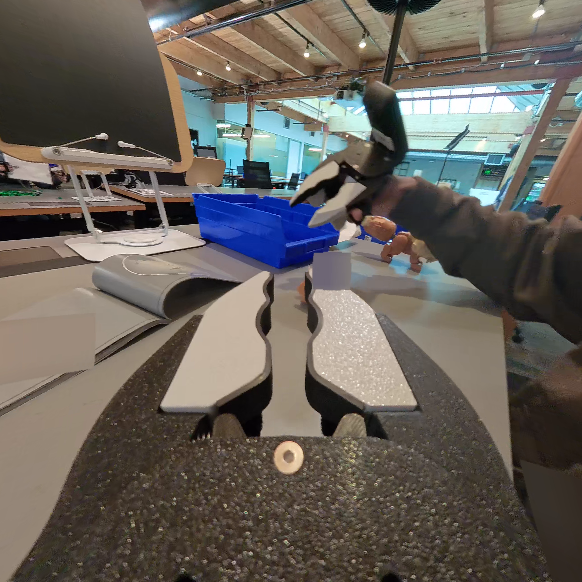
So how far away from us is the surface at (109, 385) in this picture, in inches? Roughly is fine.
8 in
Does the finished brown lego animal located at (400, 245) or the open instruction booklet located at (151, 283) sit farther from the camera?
the finished brown lego animal
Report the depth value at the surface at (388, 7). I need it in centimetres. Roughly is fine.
133 cm
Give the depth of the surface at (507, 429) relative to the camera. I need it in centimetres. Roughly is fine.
20 cm
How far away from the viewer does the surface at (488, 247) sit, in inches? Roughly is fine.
14 in
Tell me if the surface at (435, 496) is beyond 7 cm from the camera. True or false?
false
